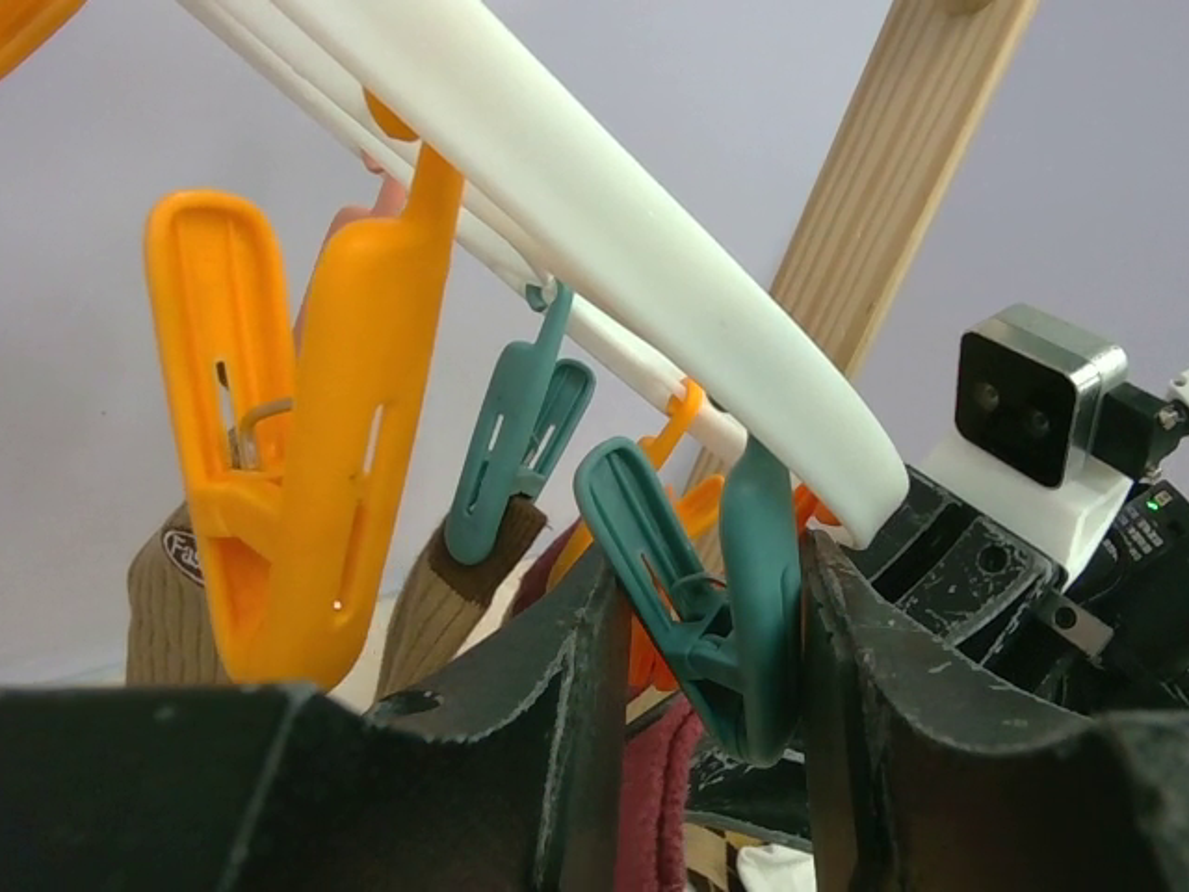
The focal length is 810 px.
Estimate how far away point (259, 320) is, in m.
0.10
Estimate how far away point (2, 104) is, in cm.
34.9
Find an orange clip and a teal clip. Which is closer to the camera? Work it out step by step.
Orange clip: pixel (294, 500), depth ≈ 8.7 cm
Teal clip: pixel (727, 642), depth ≈ 12.0 cm
Compare the depths: 8.7 < 12.0
Closer: orange clip
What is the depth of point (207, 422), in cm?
9.2
